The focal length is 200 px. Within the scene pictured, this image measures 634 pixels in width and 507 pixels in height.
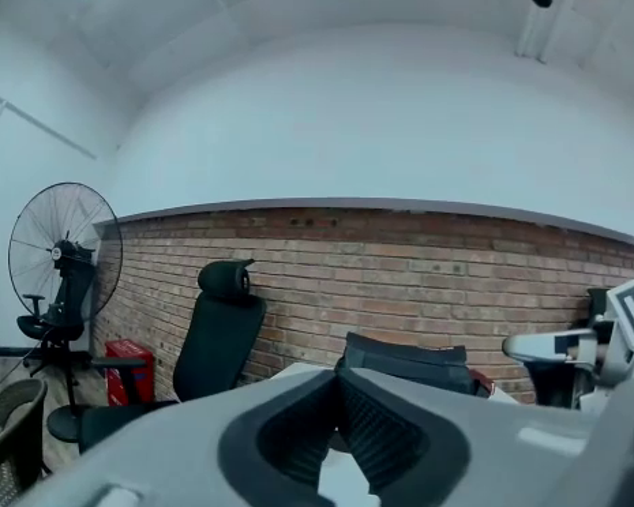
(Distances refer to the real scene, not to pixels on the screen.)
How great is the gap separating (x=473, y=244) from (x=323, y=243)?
0.643 metres

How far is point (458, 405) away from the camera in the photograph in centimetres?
5.5

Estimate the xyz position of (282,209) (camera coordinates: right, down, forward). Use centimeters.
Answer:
(-16.9, -21.9, 101.3)

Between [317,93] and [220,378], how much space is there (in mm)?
1386

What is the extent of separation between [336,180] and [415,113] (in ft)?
1.627

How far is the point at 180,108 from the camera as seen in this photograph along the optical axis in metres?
1.449

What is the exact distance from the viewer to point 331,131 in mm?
875

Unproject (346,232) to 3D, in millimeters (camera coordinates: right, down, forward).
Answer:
(129, -93, 886)

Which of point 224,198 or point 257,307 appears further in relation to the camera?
point 224,198

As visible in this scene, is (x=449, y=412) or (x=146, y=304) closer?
(x=449, y=412)

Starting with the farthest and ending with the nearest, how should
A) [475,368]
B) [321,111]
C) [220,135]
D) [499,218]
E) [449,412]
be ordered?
[220,135] → [321,111] → [499,218] → [475,368] → [449,412]

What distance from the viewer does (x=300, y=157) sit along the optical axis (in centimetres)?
88.7

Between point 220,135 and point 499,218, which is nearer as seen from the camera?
point 499,218

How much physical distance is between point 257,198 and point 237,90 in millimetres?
993

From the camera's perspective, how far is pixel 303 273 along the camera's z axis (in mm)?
897

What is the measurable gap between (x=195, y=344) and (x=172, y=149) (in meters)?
1.352

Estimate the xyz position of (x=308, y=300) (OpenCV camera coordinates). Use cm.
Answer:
(-3.6, 19.9, 85.8)

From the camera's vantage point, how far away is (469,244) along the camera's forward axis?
0.718 meters

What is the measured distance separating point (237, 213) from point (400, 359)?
1.031 meters

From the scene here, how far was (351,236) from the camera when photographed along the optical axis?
87.6 centimetres

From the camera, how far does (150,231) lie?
1.340 m

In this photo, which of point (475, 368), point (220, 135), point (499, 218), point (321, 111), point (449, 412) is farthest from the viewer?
point (220, 135)

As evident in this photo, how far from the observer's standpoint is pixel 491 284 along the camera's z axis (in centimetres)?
65.2
